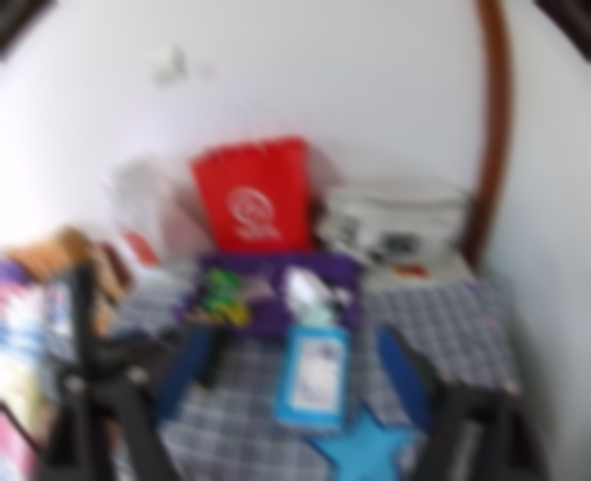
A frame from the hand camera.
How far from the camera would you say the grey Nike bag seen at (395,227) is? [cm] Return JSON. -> {"value_cm": 48.8}
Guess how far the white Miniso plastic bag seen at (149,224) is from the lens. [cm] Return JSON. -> {"value_cm": 45.8}
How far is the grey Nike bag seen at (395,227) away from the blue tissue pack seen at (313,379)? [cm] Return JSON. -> {"value_cm": 34.5}
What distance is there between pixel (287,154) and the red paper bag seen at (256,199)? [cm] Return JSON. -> {"value_cm": 11.5}
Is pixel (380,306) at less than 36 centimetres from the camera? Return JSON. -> {"value": false}
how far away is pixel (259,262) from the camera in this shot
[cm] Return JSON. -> {"value_cm": 56.8}
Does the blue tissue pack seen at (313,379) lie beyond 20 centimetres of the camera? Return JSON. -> {"value": true}
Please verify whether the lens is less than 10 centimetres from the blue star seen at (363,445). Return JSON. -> {"value": false}
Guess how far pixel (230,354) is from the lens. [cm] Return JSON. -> {"value_cm": 39.9}
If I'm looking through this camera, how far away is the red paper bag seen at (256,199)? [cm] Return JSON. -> {"value_cm": 49.9}
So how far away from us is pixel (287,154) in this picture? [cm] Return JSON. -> {"value_cm": 44.4}
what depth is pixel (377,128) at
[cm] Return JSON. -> {"value_cm": 50.9}
